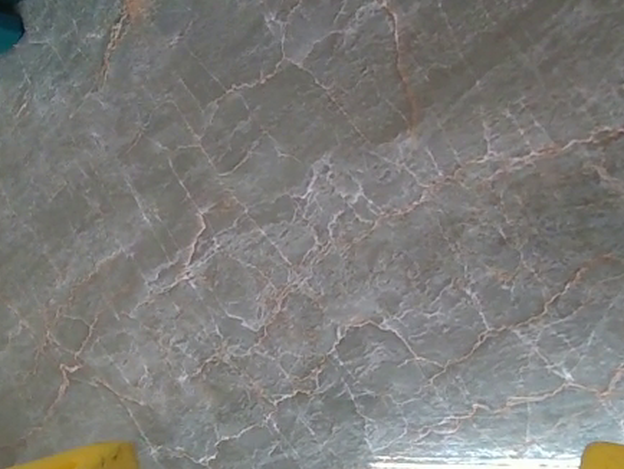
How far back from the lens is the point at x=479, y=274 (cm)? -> Approx. 14.1 centimeters.
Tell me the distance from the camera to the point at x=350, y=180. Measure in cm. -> Approx. 15.6 centimeters.
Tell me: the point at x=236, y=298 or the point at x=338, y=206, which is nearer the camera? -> The point at x=338, y=206.
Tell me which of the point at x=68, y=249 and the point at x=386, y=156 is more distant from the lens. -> The point at x=68, y=249.
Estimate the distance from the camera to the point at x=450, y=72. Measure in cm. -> Approx. 13.6 centimeters.
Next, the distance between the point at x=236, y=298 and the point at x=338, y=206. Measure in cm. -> Approx. 5.0 centimeters.
